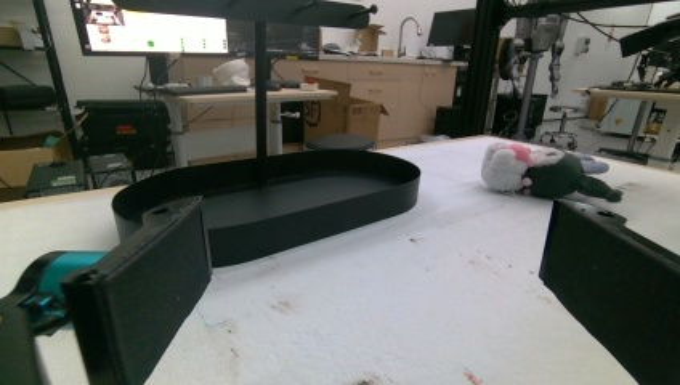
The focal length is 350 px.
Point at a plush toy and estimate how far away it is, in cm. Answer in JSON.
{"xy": [546, 172], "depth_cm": 37.6}
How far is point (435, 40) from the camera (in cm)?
351.1
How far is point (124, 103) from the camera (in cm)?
236.1
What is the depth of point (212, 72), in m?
1.90
